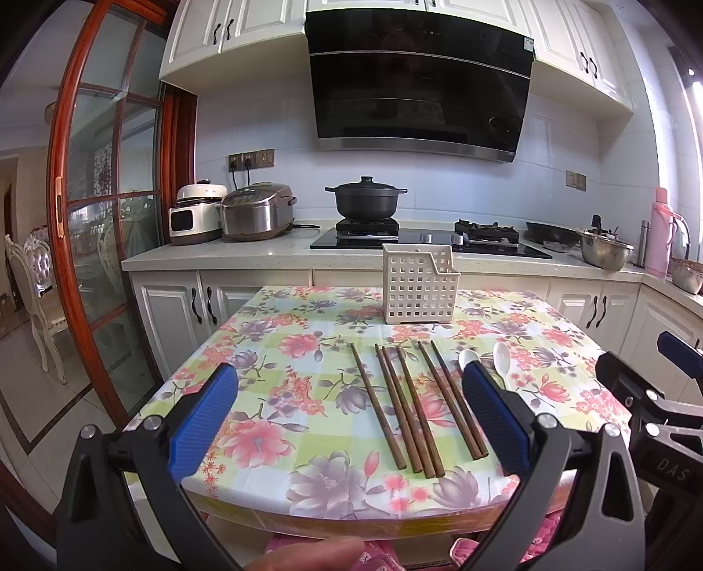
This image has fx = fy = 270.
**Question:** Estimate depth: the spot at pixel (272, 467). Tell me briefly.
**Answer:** The distance between the lens and the spot at pixel (272, 467) is 22.7 centimetres.

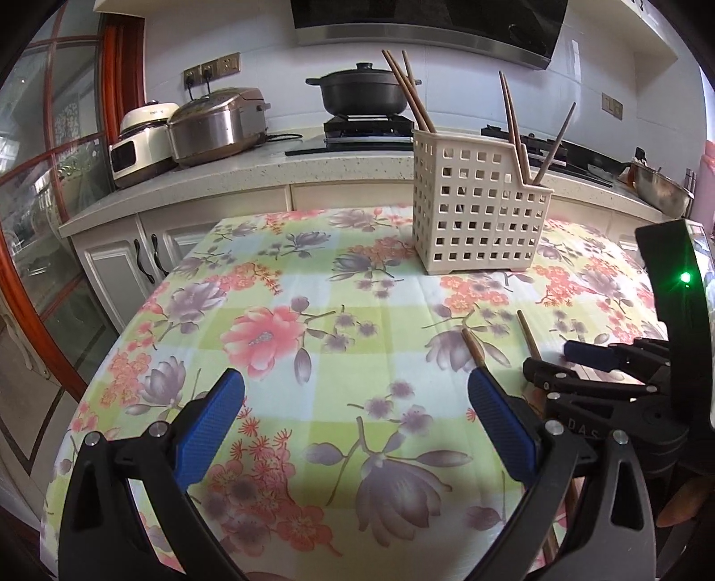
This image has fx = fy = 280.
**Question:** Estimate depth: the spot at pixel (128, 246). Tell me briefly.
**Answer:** The distance between the lens and the spot at pixel (128, 246) is 51.0 centimetres.

